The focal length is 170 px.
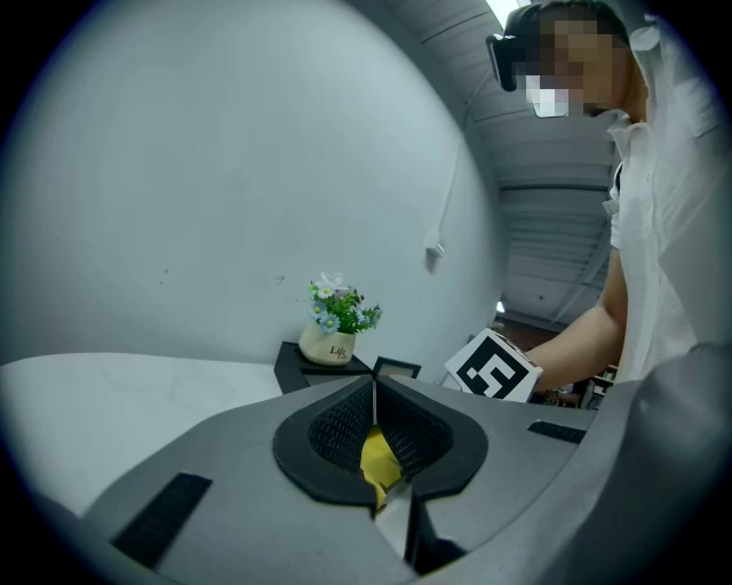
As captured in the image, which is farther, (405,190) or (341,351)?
(405,190)

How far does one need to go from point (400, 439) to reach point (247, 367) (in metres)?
0.402

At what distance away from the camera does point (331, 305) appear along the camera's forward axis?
32.9 cm

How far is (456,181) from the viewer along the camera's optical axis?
78.0 cm

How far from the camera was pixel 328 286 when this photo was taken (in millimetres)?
326

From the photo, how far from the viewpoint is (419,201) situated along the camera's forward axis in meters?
0.623

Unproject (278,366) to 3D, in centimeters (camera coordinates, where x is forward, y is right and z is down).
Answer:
(34.6, -20.1, 16.5)

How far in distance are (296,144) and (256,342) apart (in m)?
0.488

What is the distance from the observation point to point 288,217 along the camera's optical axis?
36.2 cm

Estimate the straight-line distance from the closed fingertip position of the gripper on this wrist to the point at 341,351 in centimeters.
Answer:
26.9

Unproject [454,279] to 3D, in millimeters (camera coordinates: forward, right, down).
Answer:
(929, 493, -77)

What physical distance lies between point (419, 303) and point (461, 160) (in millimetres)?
873

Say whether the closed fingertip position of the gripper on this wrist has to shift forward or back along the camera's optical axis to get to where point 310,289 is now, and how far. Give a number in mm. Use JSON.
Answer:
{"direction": "forward", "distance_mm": 222}

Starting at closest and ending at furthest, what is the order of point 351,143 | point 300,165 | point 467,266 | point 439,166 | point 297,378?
point 297,378
point 300,165
point 351,143
point 439,166
point 467,266

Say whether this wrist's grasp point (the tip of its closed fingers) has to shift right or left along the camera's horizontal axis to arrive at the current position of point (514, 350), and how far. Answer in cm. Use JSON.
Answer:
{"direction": "right", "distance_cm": 12.8}

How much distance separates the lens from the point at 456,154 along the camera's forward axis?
2.468 feet

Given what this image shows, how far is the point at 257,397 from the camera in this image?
25.9 cm

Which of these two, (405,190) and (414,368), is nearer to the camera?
(414,368)

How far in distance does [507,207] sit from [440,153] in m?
1.265

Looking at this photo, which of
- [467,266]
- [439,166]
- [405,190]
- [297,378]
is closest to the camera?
[297,378]

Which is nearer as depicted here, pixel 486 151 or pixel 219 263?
pixel 219 263

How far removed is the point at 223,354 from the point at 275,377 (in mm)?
132

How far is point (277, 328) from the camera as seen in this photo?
1.290 feet

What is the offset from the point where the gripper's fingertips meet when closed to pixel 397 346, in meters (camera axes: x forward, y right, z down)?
(0.600, 0.115, 0.176)

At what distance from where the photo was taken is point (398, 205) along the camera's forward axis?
561 millimetres

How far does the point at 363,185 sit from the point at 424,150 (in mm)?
404

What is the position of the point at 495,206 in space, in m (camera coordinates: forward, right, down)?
(1.275, 1.161, -0.792)
